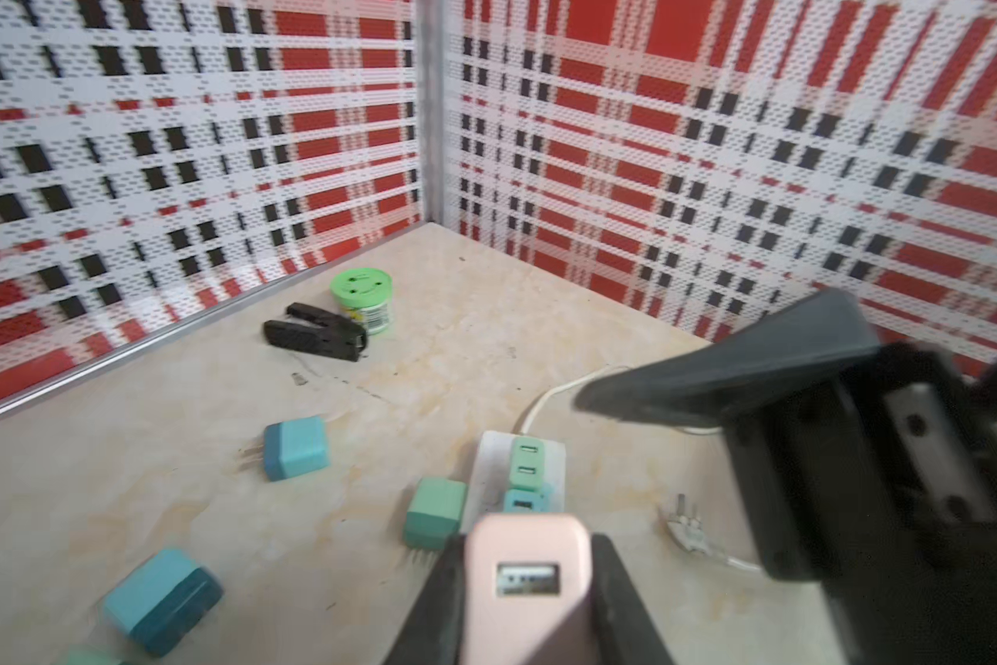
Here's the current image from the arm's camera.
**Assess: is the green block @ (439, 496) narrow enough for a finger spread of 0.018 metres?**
no

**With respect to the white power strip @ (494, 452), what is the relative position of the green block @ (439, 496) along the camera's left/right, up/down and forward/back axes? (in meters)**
0.041 metres to the left / 0.024 metres down / 0.032 metres back

